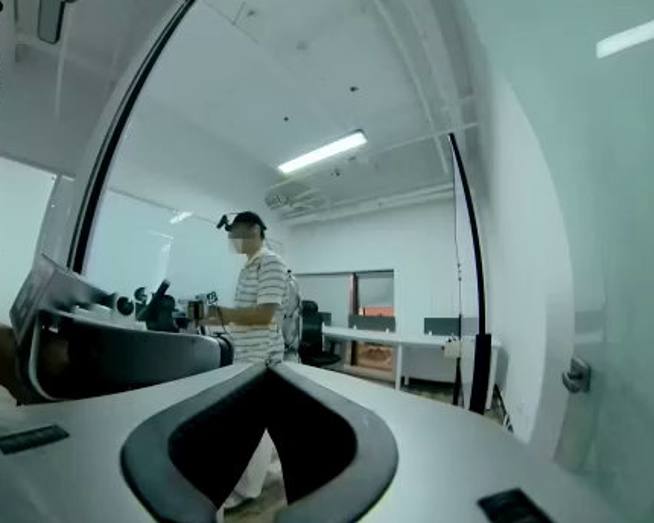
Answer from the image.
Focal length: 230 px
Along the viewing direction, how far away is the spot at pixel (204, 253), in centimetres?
316.5 centimetres.
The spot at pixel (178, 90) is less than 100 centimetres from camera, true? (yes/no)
No.
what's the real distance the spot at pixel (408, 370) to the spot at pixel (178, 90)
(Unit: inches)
202.1 inches.
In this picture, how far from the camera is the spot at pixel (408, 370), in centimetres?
327.5 centimetres.
